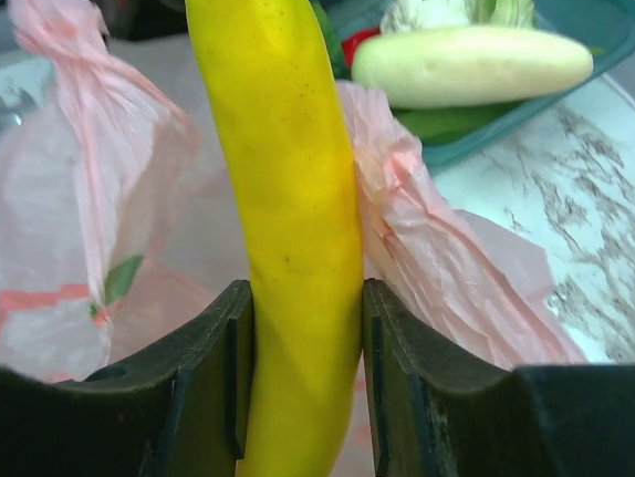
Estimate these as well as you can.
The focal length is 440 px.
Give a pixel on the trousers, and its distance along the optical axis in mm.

I can't spot any trousers.

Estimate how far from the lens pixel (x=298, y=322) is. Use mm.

119 mm.

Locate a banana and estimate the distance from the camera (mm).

(x=288, y=166), 112 mm

